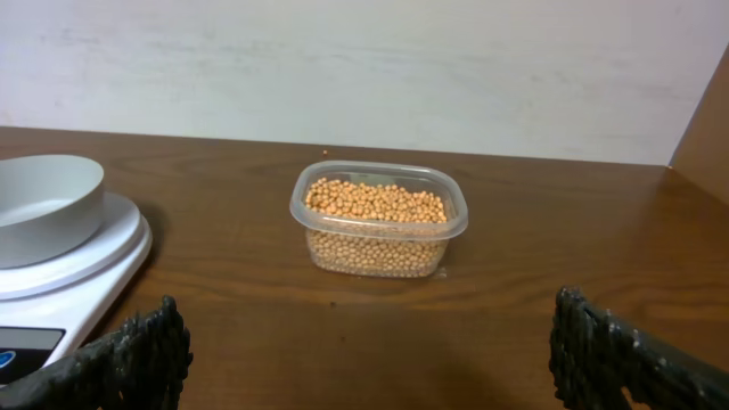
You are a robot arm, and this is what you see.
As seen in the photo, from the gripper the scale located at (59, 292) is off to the left.
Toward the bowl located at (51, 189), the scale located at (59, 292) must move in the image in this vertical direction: up.
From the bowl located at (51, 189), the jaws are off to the right as seen in the photo.
